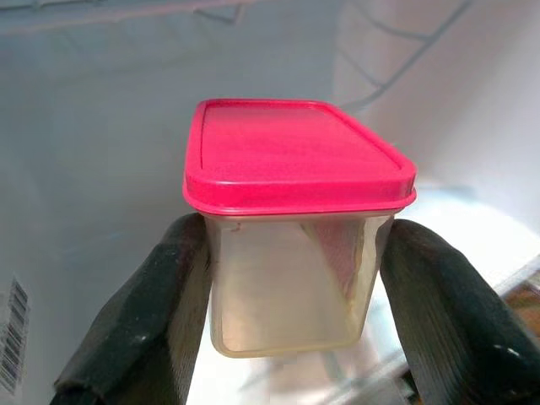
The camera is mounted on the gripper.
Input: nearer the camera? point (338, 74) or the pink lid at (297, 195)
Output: the pink lid at (297, 195)
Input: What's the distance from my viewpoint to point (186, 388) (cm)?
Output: 7.3 centimeters
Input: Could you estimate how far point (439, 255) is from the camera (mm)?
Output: 75 millimeters
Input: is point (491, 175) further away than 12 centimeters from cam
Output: yes
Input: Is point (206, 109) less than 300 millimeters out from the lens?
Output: yes
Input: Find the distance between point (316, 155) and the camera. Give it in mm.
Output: 99 millimeters
